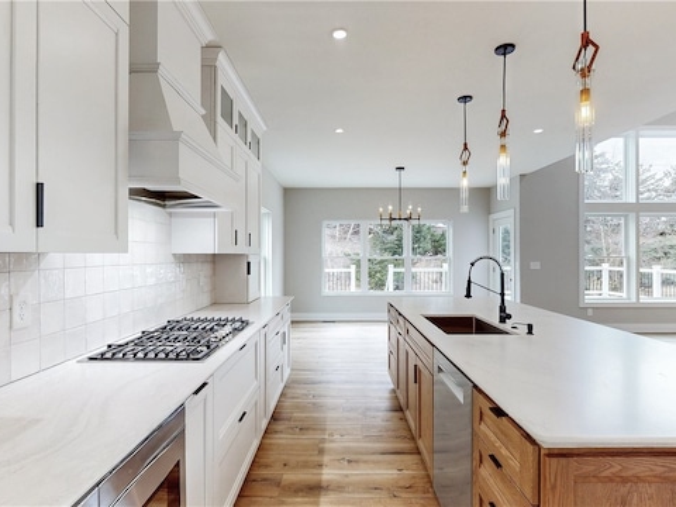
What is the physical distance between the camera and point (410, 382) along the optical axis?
269cm

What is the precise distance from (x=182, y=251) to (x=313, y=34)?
1.67 m

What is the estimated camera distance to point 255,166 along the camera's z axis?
144 inches

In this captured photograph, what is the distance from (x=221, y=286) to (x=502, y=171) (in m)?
2.63

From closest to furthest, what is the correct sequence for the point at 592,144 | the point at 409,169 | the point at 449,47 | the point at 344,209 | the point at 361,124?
the point at 592,144 → the point at 449,47 → the point at 361,124 → the point at 409,169 → the point at 344,209

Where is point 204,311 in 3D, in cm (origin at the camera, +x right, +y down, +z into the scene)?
(-108, 48, 307)

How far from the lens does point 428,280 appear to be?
306 inches

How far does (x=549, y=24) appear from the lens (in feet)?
7.28

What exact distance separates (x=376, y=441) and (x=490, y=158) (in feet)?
13.8

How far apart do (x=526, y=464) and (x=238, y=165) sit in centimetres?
276

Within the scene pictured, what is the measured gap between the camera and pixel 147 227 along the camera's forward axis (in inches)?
92.4

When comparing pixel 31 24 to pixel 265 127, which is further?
pixel 265 127

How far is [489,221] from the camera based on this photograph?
301 inches

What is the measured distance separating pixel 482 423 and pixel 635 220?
704cm

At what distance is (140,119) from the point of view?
1.64 meters

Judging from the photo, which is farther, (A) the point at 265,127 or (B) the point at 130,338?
(A) the point at 265,127

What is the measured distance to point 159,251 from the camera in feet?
8.26

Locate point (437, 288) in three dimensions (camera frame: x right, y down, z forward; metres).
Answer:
(2.06, 0.71, 7.74)

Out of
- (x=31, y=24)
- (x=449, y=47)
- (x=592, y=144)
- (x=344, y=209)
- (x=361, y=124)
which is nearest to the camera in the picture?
(x=31, y=24)

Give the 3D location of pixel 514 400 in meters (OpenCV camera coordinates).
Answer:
(0.57, 0.47, 1.19)

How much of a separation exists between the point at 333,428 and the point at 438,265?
537 cm

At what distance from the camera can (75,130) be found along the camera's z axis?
1168 millimetres

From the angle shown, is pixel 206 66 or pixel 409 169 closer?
pixel 206 66
